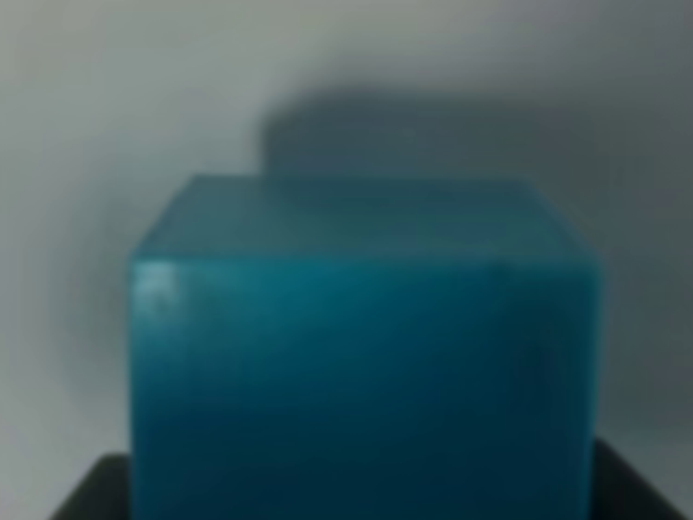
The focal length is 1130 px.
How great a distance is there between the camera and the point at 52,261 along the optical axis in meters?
0.149

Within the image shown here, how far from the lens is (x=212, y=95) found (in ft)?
0.465

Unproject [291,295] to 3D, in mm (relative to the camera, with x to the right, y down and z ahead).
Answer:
(-5, 3, 102)

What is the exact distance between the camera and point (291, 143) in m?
0.143

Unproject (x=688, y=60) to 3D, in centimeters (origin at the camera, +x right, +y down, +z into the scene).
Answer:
(4.1, -2.4, 13.9)

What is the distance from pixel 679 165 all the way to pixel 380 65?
39 millimetres

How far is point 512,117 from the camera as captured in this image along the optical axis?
141mm

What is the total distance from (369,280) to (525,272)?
0.014 m

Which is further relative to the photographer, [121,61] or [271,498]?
[121,61]

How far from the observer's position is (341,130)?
0.142 metres

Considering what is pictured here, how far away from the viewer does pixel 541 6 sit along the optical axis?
13.8 cm

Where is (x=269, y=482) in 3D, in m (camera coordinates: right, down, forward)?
(-0.007, 0.021, 0.106)

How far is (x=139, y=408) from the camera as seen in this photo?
0.105 m

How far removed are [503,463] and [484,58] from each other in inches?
2.17

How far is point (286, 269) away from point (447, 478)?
25mm

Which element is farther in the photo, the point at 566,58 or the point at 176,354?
the point at 566,58

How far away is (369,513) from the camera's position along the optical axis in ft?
0.353

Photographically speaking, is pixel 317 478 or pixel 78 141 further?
pixel 78 141

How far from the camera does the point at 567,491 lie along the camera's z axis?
10.7 centimetres

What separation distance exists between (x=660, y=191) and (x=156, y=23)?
6.7 cm
